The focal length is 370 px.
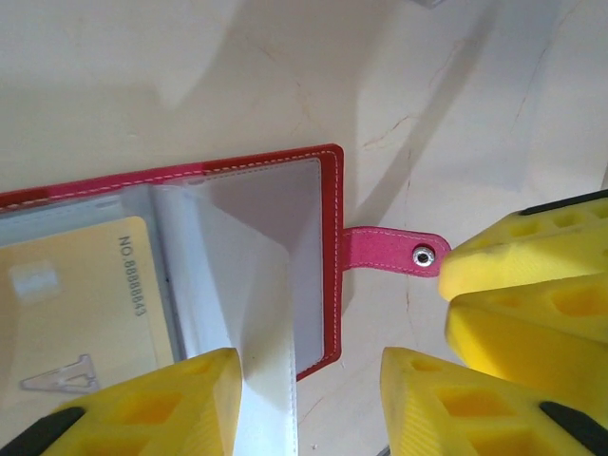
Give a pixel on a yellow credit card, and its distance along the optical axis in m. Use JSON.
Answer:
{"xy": [85, 304], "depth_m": 0.097}

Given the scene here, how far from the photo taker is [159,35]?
0.101m

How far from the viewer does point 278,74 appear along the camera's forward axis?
0.421 feet

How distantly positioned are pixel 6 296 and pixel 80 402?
1.48 inches

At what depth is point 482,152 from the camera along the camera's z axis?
243mm

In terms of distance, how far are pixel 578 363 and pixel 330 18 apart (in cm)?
12.9

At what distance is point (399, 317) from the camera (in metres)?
0.229

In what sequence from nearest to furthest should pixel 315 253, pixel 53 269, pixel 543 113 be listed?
pixel 53 269 → pixel 315 253 → pixel 543 113

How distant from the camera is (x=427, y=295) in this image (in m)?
0.245

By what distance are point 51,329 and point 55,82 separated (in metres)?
0.061

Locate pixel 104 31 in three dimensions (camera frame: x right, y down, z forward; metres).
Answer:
(-0.050, -0.049, 0.093)

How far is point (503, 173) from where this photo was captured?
10.79 inches

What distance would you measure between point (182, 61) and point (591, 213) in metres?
0.132

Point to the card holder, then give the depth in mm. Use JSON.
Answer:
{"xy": [329, 189], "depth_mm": 148}

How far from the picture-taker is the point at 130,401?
69mm

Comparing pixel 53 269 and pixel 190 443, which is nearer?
pixel 190 443

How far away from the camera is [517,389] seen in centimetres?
6.9

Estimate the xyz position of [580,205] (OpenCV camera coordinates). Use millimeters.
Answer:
(90, -7, 120)

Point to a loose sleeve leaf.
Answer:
(253, 285)

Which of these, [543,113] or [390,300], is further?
[543,113]
